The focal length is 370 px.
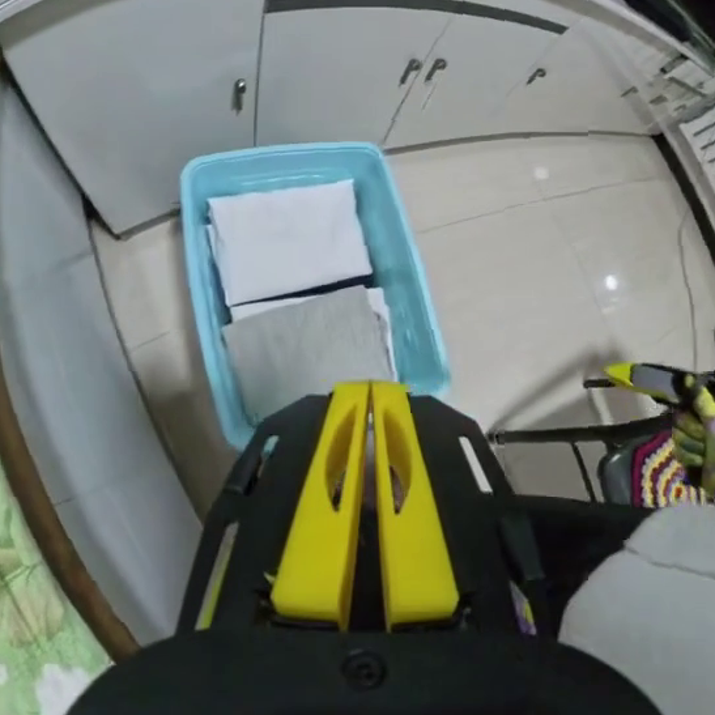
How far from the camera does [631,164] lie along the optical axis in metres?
1.416

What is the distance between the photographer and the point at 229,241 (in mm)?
725

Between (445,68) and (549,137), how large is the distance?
864 millimetres

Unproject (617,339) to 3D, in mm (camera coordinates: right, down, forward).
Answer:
(959, -83, 1163)

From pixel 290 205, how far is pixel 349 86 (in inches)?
12.13

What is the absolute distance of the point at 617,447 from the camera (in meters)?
0.611

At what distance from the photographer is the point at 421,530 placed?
2.80 inches

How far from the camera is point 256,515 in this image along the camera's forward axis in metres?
0.075

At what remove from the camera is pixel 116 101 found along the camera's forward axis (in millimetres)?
476

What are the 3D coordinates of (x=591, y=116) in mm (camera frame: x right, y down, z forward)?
(935, -1014, 1151)

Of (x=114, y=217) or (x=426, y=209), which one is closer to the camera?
(x=114, y=217)

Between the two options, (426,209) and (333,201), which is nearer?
(333,201)

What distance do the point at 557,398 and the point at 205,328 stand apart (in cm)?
102.0

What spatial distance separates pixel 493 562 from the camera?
0.063 meters

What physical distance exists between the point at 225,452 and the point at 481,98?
1.200 m

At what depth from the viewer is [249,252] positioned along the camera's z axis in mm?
736

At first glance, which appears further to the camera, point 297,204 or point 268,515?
point 297,204

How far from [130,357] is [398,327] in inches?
26.93

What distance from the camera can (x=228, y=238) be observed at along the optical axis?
723mm

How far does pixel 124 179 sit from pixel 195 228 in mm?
257

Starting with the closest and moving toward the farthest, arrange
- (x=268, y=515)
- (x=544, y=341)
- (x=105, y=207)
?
1. (x=268, y=515)
2. (x=105, y=207)
3. (x=544, y=341)

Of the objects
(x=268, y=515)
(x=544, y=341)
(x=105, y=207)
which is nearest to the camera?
(x=268, y=515)

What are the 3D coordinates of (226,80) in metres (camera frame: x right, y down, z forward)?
(-0.249, -0.517, 0.560)
